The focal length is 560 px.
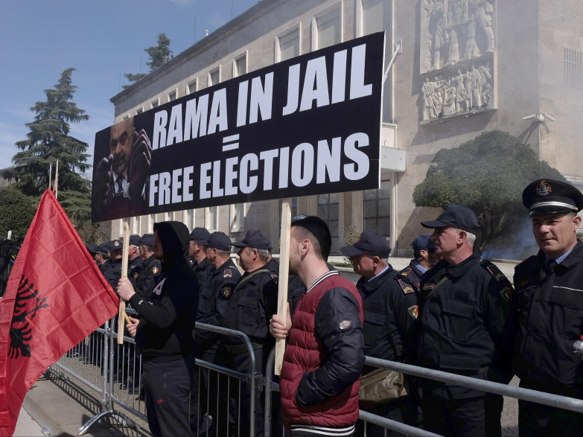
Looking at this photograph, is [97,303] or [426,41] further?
[426,41]

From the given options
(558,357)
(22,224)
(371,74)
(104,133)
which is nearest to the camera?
(558,357)

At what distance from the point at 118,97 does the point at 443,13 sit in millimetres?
30215

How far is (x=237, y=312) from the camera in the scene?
484 centimetres

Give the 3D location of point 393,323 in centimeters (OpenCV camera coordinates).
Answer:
(69, 71, 380)

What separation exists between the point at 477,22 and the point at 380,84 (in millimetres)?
16371

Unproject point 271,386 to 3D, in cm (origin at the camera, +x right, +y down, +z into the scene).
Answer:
(-13, 109, 361)

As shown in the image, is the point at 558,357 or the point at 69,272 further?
the point at 69,272

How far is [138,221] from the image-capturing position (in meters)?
39.4

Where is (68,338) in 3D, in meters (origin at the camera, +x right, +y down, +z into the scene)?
(-1.58, 0.85, 3.90)

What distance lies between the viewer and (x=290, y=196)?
3372 mm

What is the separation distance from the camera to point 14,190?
35843mm

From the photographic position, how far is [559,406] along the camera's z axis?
2356mm

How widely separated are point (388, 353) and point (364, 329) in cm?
22

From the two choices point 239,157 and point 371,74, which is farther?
point 239,157

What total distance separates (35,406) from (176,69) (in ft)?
102

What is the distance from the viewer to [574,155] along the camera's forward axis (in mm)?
17115

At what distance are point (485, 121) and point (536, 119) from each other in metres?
1.56

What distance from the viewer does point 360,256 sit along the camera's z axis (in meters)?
4.17

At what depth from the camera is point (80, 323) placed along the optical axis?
3.93m

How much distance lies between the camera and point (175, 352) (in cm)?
356

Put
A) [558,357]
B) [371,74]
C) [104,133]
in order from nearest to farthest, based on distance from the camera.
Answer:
[558,357] < [371,74] < [104,133]

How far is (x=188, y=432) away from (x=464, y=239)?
6.87 feet
